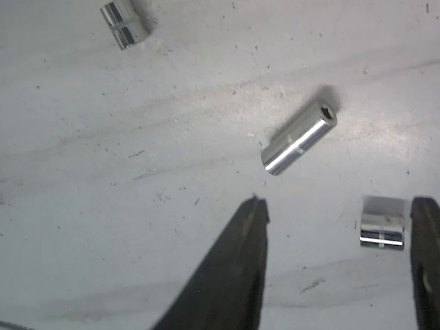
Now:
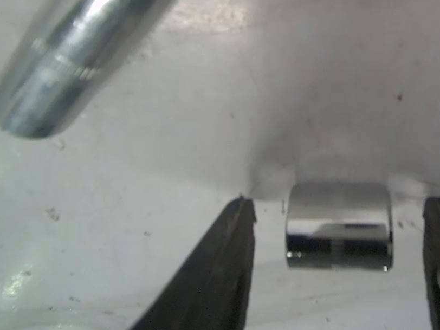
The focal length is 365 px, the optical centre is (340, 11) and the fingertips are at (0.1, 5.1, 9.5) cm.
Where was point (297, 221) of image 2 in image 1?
[367, 225]
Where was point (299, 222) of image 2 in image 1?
[367, 225]
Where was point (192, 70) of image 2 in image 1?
[328, 154]
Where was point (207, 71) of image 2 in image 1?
[333, 155]
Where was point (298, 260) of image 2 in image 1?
[365, 243]
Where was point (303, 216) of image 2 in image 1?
[369, 223]
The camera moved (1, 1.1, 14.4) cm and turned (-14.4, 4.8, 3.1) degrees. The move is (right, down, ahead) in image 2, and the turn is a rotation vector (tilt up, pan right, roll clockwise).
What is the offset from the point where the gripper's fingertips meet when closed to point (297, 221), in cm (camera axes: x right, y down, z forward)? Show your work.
In image 1: (367, 225)
Lens distortion: small, but non-square pixels can throw off triangulation
Depth by eye ≈ 9.1 cm
Right of the camera ≈ -1.1 cm
Down from the camera ≈ 4.9 cm
Offset = (right, down, depth) - fingertips = (-1.1, 4.9, 9.1) - (0.1, 5.1, 9.5) = (-1.2, -0.2, -0.4) cm
Between the fingers? yes
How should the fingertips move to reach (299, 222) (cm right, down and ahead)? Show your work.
In image 1: (367, 225)
Lens distortion: small, but non-square pixels can throw off triangulation
Depth by eye ≈ 9.0 cm
Right of the camera ≈ -1.0 cm
Down from the camera ≈ 4.9 cm
Offset = (right, down, depth) - fingertips = (-1.0, 4.9, 9.0) - (0.1, 5.1, 9.5) = (-1.1, -0.2, -0.5) cm
Between the fingers? yes
